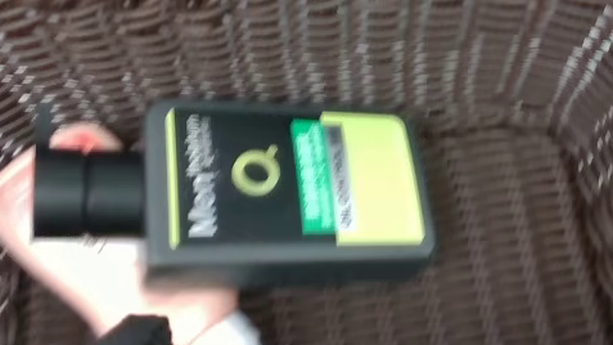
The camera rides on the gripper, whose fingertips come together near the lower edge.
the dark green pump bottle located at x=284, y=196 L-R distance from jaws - Left: 1.6 in.
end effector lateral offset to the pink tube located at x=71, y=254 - Left: 4.5 in.
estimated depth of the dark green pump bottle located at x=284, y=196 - 10.6 in.
